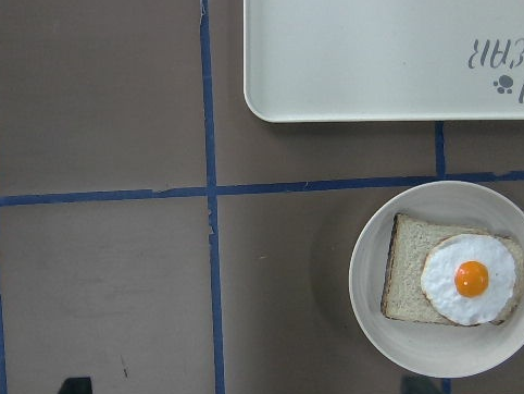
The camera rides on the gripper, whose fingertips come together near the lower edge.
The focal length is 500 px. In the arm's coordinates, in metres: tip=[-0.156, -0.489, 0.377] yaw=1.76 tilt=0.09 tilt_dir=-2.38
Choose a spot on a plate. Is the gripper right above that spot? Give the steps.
Plate: at (435, 351)
Where the gripper would land: (232, 251)
Gap right in the picture: about 0.210 m
Gap up in the picture: about -0.104 m
Picture right, in the arm's axes = (cos(yaw), sin(yaw)) = (cos(1.76), sin(1.76)) = (-0.188, 0.982)
Picture up, in the arm's axes = (-sin(yaw), cos(yaw)) = (-0.982, -0.188)
Move = gap right * picture right + gap up * picture up = 0.210 * (-0.188, 0.982) + (-0.104) * (-0.982, -0.188) = (0.063, 0.226) m
Target = tip + move = (-0.156, -0.489) + (0.063, 0.226) = (-0.093, -0.263) m
Distance to move = sqrt(0.063^2 + 0.226^2) = 0.235 m
Lined up (within 0.02 m)? 0.235 >= 0.02, so no
